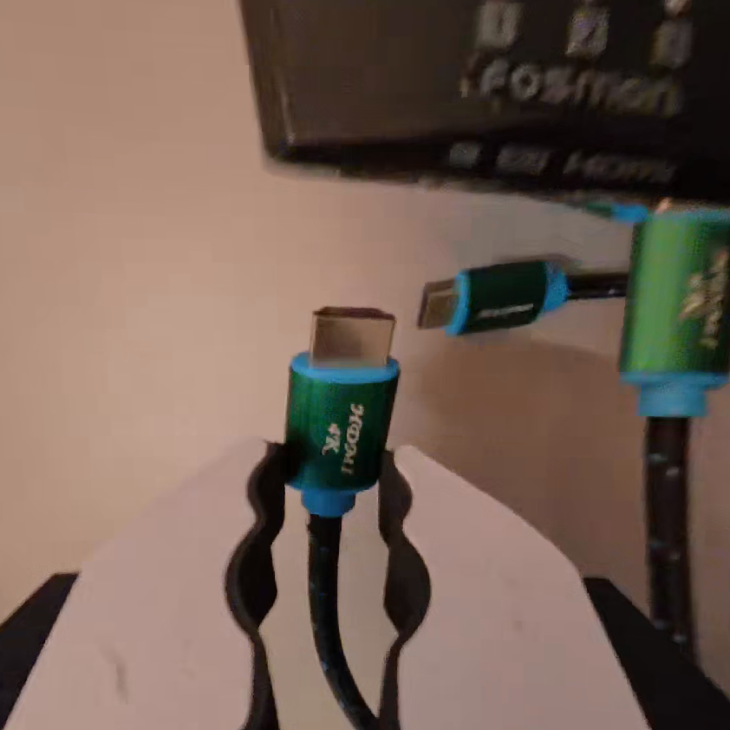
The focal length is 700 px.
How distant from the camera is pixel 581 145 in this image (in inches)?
4.54

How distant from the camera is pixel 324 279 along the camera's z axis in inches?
9.51

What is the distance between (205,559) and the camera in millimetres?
91

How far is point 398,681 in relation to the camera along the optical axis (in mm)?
72

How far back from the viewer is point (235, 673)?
0.238 ft

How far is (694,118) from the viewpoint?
11.8cm

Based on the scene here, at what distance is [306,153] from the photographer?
0.359ft

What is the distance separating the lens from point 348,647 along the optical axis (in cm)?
25.1

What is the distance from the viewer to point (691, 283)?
0.399ft
